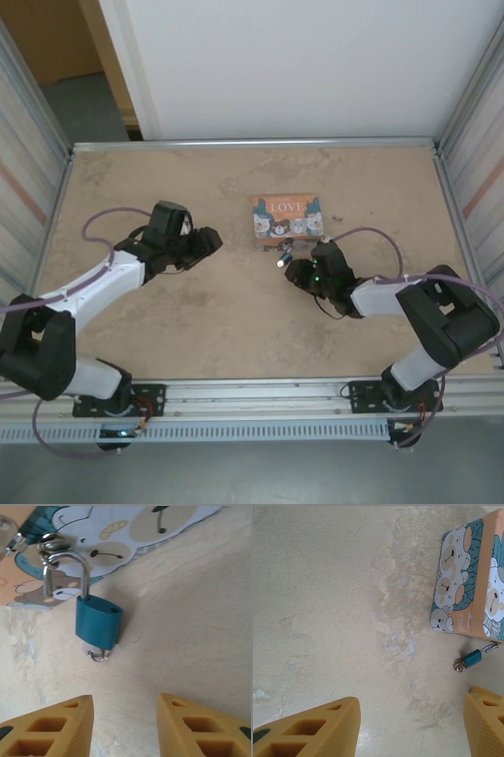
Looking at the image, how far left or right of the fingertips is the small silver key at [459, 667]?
right 6.8 centimetres

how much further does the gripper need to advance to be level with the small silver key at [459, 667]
15.9 centimetres

